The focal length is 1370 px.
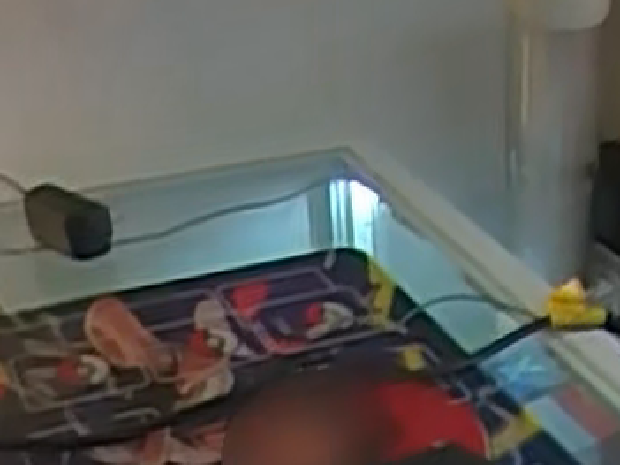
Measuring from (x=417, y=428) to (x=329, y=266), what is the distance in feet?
0.804

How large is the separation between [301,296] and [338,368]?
10.8cm

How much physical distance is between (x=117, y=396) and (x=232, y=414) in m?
0.073

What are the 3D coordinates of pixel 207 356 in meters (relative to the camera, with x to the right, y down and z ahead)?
(-0.062, 0.076, 0.845)

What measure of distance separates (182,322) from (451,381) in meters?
0.190

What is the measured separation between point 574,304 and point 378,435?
212 millimetres

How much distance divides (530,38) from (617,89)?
0.168 meters

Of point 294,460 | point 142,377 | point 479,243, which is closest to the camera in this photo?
point 294,460

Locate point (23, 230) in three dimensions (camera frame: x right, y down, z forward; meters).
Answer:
(-0.221, -0.001, 1.092)

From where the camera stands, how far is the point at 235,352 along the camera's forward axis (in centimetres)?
85.1

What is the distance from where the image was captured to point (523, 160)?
1.125 metres

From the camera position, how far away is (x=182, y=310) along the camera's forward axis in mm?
905

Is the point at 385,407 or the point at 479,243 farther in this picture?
the point at 479,243

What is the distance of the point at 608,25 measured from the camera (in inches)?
43.45

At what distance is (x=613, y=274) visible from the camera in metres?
1.184

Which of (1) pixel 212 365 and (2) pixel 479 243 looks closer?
(1) pixel 212 365

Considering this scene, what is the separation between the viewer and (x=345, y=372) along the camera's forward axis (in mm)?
819

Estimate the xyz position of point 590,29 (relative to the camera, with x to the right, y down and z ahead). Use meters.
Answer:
(0.224, -0.163, 1.088)

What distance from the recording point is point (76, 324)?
88.9 centimetres

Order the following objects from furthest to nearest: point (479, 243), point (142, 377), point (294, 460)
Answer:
1. point (479, 243)
2. point (142, 377)
3. point (294, 460)

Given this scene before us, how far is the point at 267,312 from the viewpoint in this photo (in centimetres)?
90.3

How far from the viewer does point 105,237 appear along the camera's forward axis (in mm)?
1025
